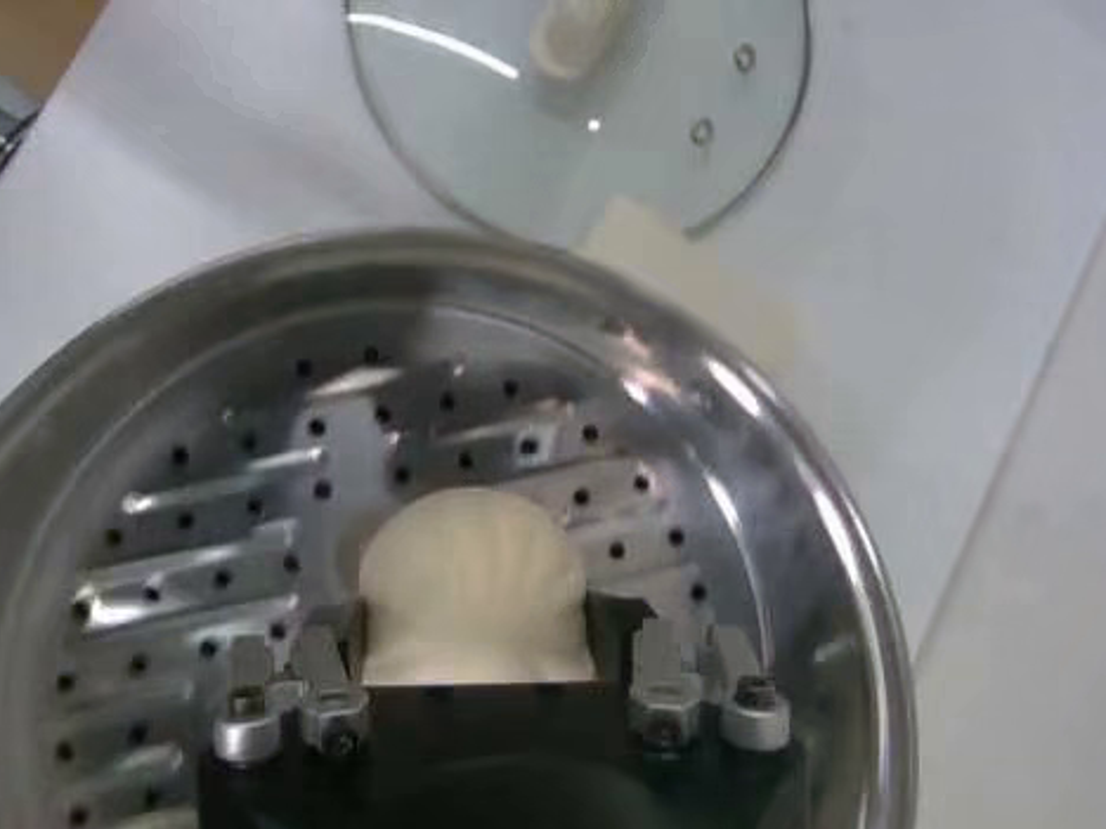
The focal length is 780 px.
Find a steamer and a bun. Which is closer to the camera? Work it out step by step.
Steamer: pixel (809, 544), depth ≈ 25.2 cm
Bun: pixel (471, 589), depth ≈ 22.5 cm
Comparison: 22.5 < 25.2
Closer to the camera: bun
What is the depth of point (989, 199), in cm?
50.0
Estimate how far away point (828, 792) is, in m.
0.26
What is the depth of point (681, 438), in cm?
28.4
